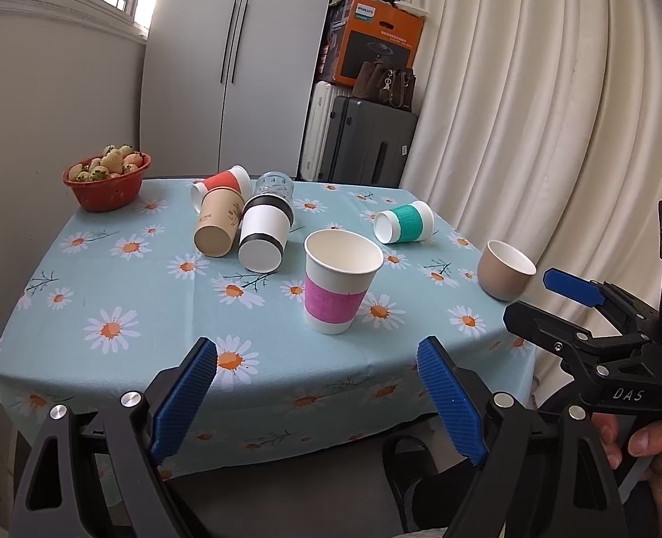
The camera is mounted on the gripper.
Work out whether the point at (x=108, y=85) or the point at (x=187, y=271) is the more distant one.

The point at (x=108, y=85) sits farther back.

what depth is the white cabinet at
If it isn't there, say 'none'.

1236 mm or so.

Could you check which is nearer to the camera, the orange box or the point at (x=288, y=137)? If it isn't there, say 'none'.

Going with the orange box.

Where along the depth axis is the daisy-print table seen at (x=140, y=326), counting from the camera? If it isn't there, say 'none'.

It's 244 mm away.

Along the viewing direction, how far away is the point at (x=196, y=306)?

Close to 288 mm.

